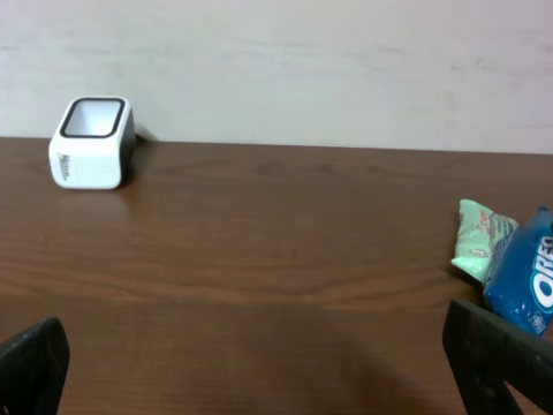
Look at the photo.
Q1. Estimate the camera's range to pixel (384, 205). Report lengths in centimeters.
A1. I'd estimate 47.6 cm.

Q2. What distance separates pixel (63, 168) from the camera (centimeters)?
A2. Maybe 44.0 cm.

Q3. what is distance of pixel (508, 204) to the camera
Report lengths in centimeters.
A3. The camera is 49.8 cm from pixel (508, 204).

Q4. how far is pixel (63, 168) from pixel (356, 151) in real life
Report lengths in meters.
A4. Estimated: 0.426 m.

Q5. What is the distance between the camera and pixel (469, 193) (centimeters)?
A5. It's roughly 51.5 cm from the lens.

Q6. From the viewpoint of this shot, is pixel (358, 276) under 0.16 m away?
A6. No

